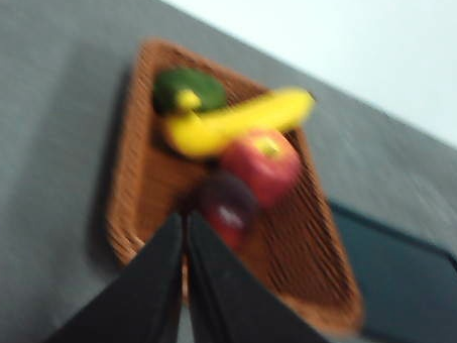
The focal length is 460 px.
Does the woven wicker basket at pixel x=293, y=251 lie left or right of the jaws? Tell me briefly.
Answer:
To center on the woven wicker basket at pixel x=293, y=251, the arm must translate right.
Does the red apple at pixel x=261, y=156 lie left or right of the jaws? Tell me briefly.
Answer:
To center on the red apple at pixel x=261, y=156, the arm must translate right.
Does the green fruit at pixel x=208, y=96 lie left or right of the jaws? Tell me briefly.
Answer:
To center on the green fruit at pixel x=208, y=96, the arm must translate right.
Does the banana at pixel x=199, y=136 lie left or right of the jaws? Tell me briefly.
Answer:
To center on the banana at pixel x=199, y=136, the arm must translate right.
